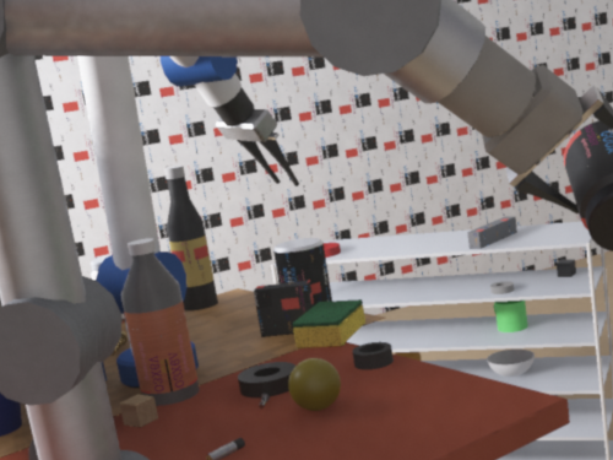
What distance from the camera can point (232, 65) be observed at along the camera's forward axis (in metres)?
1.459

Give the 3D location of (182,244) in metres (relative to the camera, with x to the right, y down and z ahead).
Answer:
(-0.198, 0.024, 1.582)

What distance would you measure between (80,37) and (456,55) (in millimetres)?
286

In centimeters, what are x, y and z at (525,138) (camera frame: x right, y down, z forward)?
(16.1, -6.8, 71.8)

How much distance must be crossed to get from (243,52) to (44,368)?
1.043ft

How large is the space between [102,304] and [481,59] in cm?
40.8

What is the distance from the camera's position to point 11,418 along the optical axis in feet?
3.777

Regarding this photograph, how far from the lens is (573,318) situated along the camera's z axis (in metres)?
2.738

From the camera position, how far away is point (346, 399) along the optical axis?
1082 mm

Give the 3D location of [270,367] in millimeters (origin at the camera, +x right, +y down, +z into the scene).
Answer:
(-44, 165, 1178)

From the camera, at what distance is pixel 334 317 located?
4.238 feet

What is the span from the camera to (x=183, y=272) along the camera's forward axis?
1269 mm

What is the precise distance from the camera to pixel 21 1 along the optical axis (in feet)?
2.513

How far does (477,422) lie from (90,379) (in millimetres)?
374

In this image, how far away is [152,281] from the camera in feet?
3.754

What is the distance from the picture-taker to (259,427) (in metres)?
1.041
